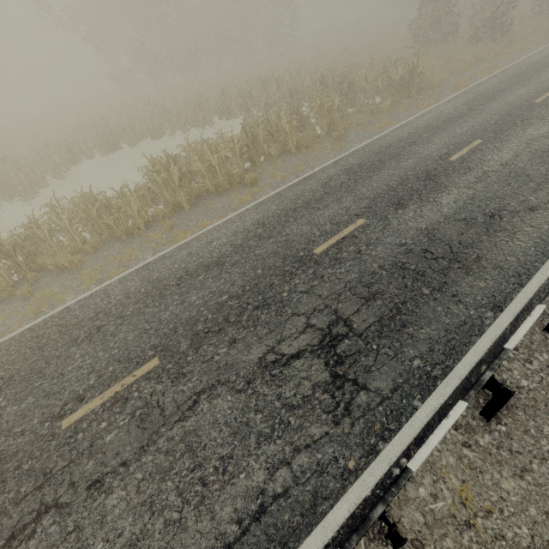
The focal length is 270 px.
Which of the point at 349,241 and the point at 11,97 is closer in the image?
the point at 349,241

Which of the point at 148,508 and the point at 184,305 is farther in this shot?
the point at 184,305

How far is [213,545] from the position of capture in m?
3.26

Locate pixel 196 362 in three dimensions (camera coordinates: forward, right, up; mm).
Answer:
(5035, -1424, -1613)

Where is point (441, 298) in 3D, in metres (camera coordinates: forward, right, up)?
(5.12, 3.11, -0.44)

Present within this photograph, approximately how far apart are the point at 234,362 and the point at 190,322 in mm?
1499

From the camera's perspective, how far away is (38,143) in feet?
81.7

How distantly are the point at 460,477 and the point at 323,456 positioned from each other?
1674 mm

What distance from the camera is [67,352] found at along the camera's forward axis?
5844mm

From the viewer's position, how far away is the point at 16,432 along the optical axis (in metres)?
4.70

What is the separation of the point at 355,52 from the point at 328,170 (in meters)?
29.1

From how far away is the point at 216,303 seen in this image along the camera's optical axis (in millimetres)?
6035

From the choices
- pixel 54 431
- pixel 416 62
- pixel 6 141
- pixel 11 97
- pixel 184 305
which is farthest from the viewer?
pixel 11 97

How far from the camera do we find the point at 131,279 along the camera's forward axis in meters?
7.44

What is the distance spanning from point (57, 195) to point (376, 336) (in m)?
19.9

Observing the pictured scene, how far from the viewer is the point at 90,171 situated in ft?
61.8

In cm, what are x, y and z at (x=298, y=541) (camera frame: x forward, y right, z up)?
(317, 27, -309)

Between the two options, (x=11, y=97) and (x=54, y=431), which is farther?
(x=11, y=97)

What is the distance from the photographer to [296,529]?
3.24 meters

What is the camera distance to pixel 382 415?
3930 millimetres

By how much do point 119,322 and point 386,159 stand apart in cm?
963

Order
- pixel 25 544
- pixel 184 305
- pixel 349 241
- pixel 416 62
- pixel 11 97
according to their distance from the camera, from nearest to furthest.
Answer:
1. pixel 25 544
2. pixel 184 305
3. pixel 349 241
4. pixel 416 62
5. pixel 11 97

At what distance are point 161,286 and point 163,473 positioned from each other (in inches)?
163
